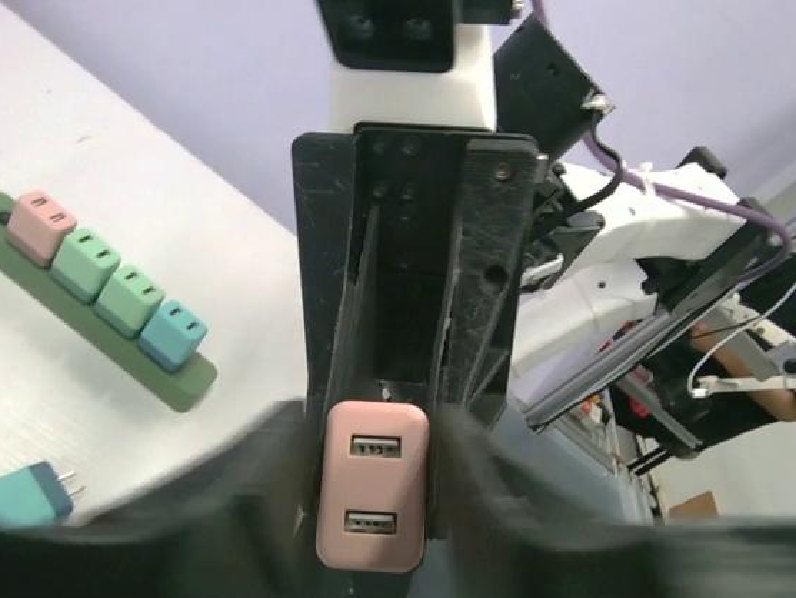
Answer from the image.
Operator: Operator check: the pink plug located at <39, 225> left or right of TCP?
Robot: Hmm, left.
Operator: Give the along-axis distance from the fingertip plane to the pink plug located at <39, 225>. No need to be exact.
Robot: Something like 26 centimetres.
